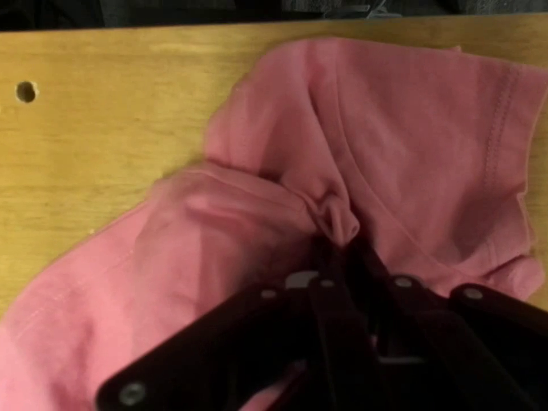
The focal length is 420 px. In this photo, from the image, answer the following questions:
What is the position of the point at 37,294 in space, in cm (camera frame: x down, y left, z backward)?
(3.9, 10.3, -18.0)

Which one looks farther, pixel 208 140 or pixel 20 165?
pixel 20 165

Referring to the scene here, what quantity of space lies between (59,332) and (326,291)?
12.6 centimetres

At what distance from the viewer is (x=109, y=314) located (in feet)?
0.587

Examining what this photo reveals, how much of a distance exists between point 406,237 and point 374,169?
0.029 m

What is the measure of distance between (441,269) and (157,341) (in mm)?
110

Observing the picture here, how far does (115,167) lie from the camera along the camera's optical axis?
0.189 metres

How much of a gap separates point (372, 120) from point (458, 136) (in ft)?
0.114

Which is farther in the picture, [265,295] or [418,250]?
[418,250]

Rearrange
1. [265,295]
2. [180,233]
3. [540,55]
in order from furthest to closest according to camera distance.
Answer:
[540,55] > [180,233] > [265,295]

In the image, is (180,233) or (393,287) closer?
(393,287)

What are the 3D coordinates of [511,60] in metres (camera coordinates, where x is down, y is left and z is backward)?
(-0.060, -0.098, -0.175)

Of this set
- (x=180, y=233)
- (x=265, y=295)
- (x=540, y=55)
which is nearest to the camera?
(x=265, y=295)

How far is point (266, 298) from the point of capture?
11.7 centimetres

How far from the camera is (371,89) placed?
6.44 inches

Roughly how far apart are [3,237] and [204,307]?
0.118 meters

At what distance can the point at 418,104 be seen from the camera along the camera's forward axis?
16.5cm

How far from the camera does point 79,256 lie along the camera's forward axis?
0.180 m

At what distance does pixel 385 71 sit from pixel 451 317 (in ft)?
0.328

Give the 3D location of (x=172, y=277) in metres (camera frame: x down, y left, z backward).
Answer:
(0.026, 0.036, -0.149)

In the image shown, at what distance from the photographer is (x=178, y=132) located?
0.185 m

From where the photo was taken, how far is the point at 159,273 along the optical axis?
0.497 feet

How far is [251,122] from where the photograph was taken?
6.31 inches
